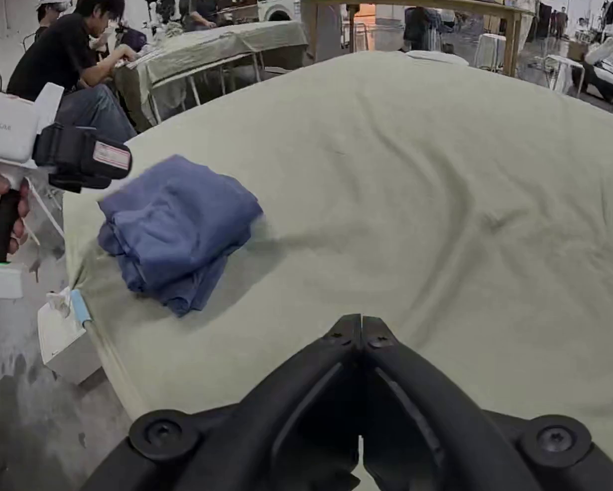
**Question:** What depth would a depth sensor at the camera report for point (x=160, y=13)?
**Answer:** Approximately 333.2 cm

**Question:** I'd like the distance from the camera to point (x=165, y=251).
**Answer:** Approximately 24.0 cm

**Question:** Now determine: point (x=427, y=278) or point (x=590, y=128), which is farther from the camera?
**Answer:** Point (x=590, y=128)

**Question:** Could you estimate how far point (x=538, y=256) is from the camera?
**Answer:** Approximately 22.6 cm

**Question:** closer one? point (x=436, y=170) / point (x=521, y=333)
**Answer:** Point (x=521, y=333)

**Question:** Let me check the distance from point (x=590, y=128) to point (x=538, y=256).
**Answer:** Approximately 52.7 cm

